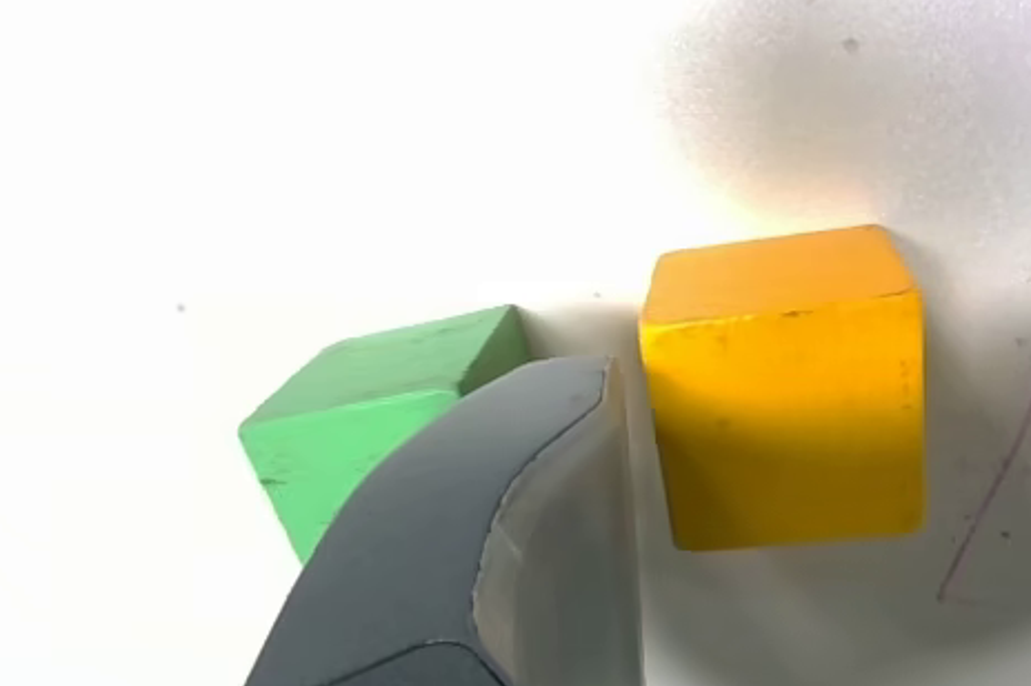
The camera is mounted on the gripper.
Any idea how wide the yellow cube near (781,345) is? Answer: About 4.0 cm.
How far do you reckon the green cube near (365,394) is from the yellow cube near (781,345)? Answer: About 6.6 cm.
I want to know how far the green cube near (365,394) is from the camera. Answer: About 14.0 cm.
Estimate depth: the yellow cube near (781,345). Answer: About 12.5 cm.
